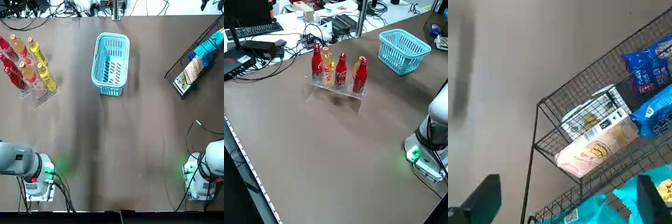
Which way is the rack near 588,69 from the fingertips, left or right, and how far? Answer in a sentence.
To be in line with the rack near 588,69, the fingertips should slide 2.0 centimeters to the right.
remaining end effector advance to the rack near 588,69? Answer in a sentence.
Counting only the direction the gripper points, the rack near 588,69 is ahead of the jaw tips by 43.5 centimeters.
